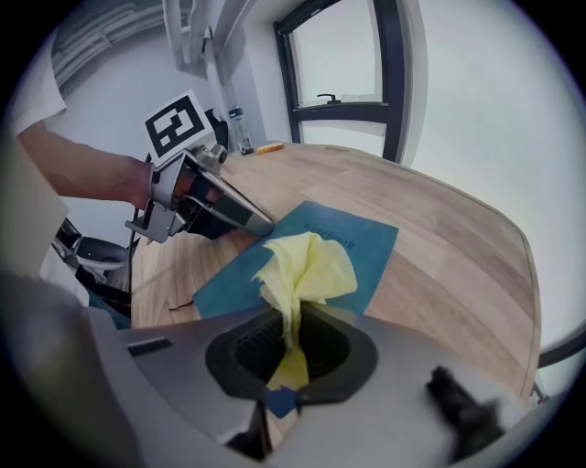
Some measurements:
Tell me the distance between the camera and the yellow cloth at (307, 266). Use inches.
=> The camera is 4 in from the yellow cloth at (307, 266).
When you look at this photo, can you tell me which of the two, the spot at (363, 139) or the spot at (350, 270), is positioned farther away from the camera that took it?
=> The spot at (363, 139), it's more distant.
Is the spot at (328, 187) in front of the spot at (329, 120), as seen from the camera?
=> Yes
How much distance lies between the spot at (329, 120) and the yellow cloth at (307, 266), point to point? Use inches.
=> Around 44 in, point to point.
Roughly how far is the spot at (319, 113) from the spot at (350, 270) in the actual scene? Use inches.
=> Roughly 45 in in a straight line.
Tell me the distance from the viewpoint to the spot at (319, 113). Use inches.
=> The spot at (319, 113) sits about 32 in away.
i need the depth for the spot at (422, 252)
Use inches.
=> 5 in.
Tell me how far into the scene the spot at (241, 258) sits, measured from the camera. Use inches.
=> 6 in or so.
